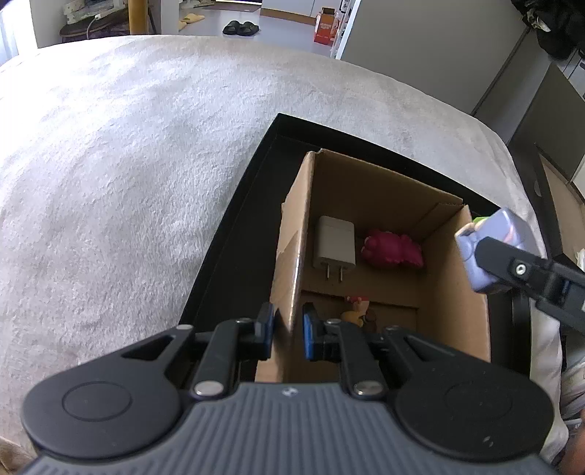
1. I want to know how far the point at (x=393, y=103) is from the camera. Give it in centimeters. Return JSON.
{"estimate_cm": 46.9}
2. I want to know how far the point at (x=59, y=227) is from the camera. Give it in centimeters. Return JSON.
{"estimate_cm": 21.7}
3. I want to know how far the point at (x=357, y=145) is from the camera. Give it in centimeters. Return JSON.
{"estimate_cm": 31.1}
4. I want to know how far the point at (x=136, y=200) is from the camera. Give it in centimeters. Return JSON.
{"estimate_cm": 24.6}
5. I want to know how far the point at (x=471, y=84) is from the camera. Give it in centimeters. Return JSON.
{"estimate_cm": 110.9}
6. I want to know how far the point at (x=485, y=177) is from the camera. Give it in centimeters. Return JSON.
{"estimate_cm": 41.1}
